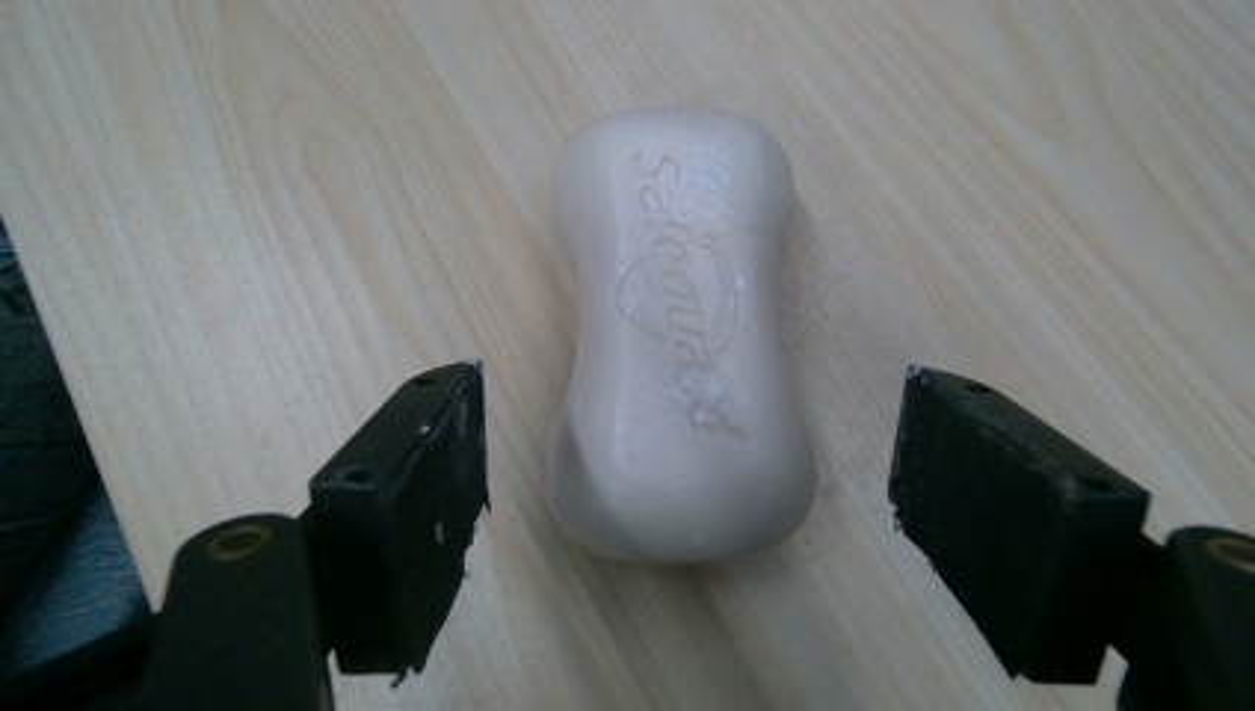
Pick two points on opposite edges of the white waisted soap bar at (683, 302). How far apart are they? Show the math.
Real size: about 8.7 cm
Edges: (683, 111), (683, 561)
Size in pixels = 561 - 111 = 450 px
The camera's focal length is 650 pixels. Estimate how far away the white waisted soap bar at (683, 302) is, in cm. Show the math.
Depth = focal length * real size / size in pixels = 650 * 8.7 / 450 = 12.6 cm
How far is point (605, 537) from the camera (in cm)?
11.6
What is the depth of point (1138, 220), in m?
0.161
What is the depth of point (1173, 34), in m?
0.174
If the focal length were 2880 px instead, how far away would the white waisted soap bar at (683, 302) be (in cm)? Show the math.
Depth = focal length * real size / size in pixels = 2880 * 8.7 / 450 = 55.7 cm
